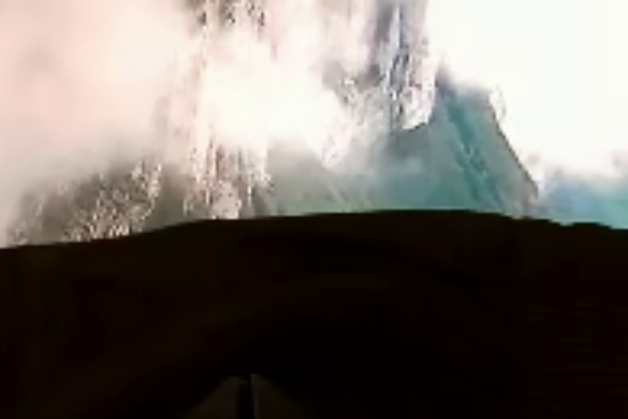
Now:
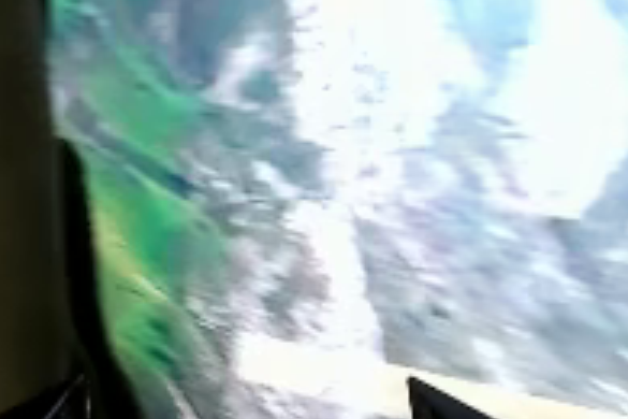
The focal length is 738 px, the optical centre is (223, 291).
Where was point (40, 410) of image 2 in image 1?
on the gripper
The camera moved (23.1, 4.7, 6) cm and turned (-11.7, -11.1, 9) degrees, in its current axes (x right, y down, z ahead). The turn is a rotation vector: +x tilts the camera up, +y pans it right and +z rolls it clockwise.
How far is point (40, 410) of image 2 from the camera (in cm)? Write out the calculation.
In image 1: it moves with the camera, so can't triangulate
Estimated depth ≈ 14.2 cm
